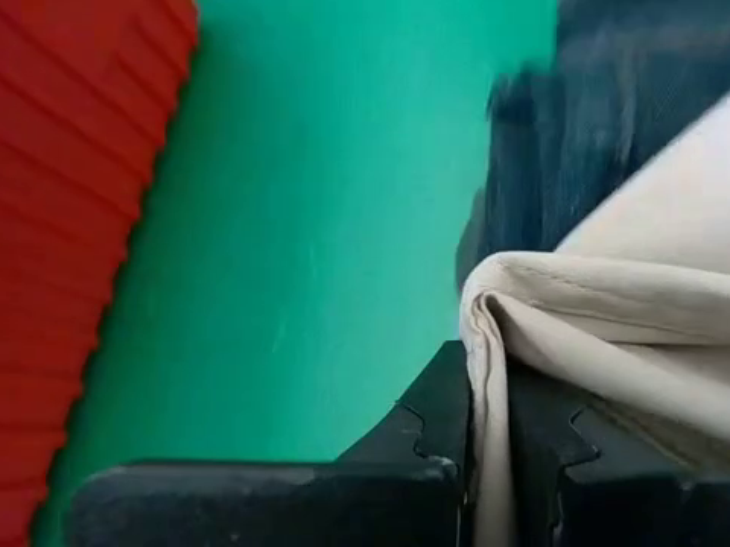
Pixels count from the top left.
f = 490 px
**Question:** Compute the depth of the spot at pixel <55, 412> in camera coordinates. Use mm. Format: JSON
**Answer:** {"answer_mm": 341}

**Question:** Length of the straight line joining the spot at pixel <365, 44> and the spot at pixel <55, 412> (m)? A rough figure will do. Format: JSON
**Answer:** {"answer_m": 0.34}

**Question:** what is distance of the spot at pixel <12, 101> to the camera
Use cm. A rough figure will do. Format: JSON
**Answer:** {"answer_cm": 30}

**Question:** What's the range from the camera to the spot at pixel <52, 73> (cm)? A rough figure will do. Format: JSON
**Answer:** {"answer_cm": 32}

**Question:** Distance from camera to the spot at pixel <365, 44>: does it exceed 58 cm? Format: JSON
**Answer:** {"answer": false}

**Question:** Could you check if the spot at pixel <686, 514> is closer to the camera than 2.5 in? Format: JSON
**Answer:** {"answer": true}

